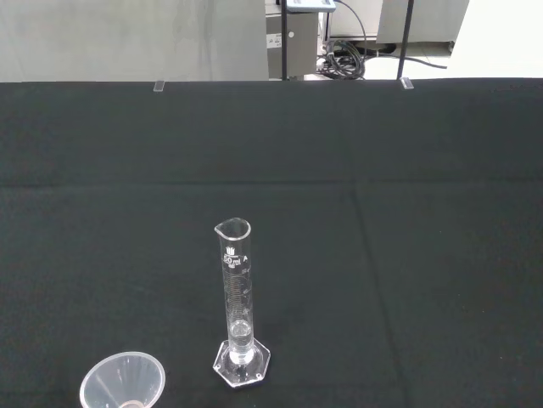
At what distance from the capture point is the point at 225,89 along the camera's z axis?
3.398 ft

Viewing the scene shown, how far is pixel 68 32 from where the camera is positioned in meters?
2.046

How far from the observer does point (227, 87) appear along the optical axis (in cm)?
104.2

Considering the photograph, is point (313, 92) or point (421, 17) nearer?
point (313, 92)

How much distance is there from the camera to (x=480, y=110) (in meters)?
0.984

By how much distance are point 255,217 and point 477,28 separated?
123.2 cm

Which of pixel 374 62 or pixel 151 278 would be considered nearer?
pixel 151 278

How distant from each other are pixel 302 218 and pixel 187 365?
0.902 ft

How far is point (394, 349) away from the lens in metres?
0.582

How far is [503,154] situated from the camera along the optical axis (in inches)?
34.47

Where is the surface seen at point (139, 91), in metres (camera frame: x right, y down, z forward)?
(-0.263, -0.223, 1.022)

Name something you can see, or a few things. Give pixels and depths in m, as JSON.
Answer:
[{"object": "cylinder", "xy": [237, 307], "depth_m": 0.486}]

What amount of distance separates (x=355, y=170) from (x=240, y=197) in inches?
7.68

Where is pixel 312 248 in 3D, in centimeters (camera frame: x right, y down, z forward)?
(5.3, 5.9, 70.0)

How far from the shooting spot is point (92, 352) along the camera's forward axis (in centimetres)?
57.4

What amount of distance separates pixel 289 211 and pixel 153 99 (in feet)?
1.351

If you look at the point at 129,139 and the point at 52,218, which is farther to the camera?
the point at 129,139

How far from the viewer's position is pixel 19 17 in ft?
6.524
